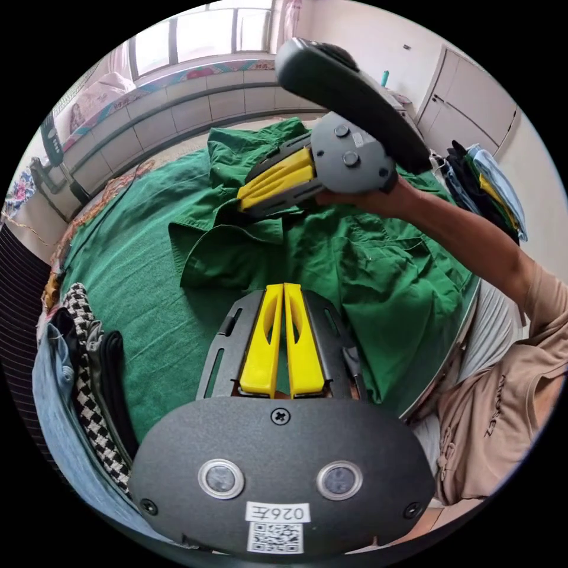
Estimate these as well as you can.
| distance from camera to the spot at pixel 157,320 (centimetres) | 26.1 |
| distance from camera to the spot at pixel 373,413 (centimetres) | 4.5 |
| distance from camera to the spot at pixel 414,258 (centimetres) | 33.4 |
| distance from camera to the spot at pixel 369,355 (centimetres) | 21.1 |
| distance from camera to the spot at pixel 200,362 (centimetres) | 24.4 |
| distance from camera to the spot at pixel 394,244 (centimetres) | 34.9 |
